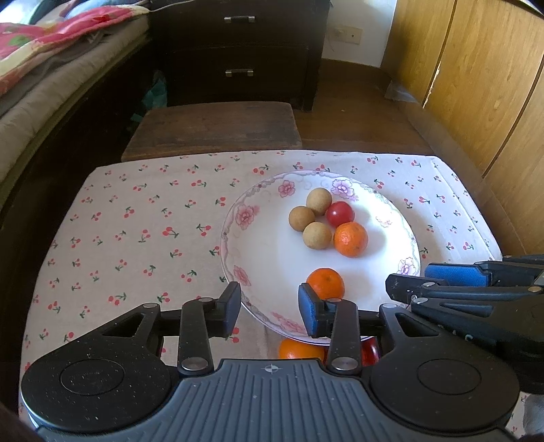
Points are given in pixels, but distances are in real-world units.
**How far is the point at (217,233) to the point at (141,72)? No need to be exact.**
The point at (217,233) and the point at (141,72) are 613 millimeters apart.

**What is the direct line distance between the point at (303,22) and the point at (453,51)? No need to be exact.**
The 3D distance between the point at (303,22) and the point at (453,51) comes to 544 millimeters.

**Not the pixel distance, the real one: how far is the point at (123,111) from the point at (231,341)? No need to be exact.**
A straight line from the point at (123,111) to the point at (231,341) would be 573 millimeters long.

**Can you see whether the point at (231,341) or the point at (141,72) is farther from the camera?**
Comparing the point at (141,72) and the point at (231,341), the more distant object is the point at (141,72).

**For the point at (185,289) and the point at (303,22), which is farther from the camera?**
Of the point at (185,289) and the point at (303,22), the camera is farther from the point at (303,22).

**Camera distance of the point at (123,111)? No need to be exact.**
The image puts the point at (123,111) at a depth of 486 millimeters.

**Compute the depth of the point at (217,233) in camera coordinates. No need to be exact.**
From the viewpoint of this photo, the point at (217,233) is 258 millimeters away.

